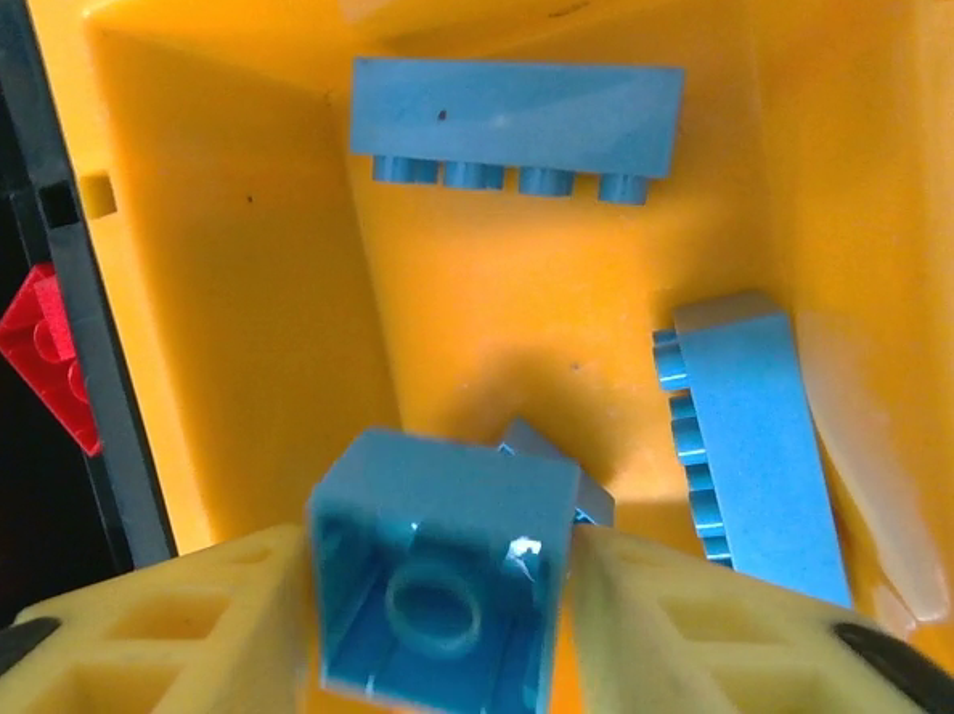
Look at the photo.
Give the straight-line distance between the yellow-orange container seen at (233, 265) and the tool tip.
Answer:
Around 63 millimetres to the yellow-orange container seen at (233, 265).
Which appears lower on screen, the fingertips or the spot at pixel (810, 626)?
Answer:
In the image, the spot at pixel (810, 626) appears lower than the fingertips.
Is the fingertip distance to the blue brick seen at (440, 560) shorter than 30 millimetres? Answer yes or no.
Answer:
yes
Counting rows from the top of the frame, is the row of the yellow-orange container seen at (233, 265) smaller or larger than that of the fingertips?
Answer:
The row number is smaller for the yellow-orange container seen at (233, 265).
